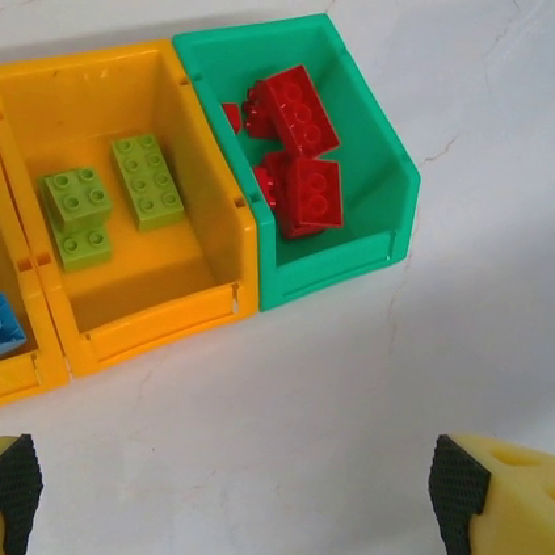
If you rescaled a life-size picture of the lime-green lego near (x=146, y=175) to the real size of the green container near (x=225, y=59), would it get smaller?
No

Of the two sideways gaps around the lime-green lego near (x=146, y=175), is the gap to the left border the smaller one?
Yes

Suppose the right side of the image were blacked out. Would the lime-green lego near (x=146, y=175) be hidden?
No

